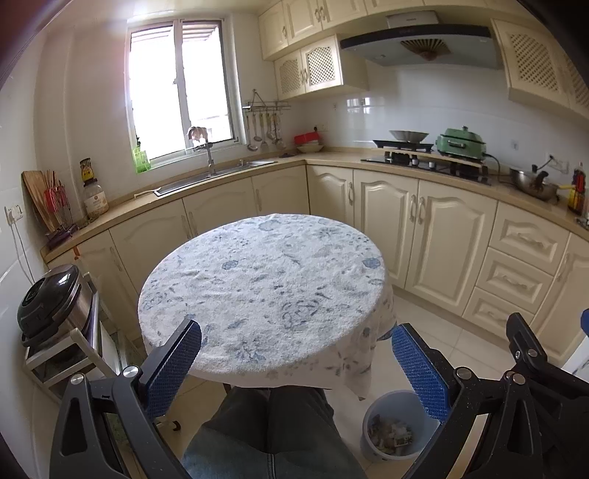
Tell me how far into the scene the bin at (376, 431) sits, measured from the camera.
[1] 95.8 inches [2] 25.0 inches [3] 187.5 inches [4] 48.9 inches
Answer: 2
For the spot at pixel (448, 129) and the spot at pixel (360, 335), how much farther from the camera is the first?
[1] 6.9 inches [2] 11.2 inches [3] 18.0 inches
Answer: 3
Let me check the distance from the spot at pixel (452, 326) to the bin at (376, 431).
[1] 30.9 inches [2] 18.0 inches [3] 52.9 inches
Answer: 1
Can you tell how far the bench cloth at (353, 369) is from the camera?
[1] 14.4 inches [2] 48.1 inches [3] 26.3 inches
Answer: 1
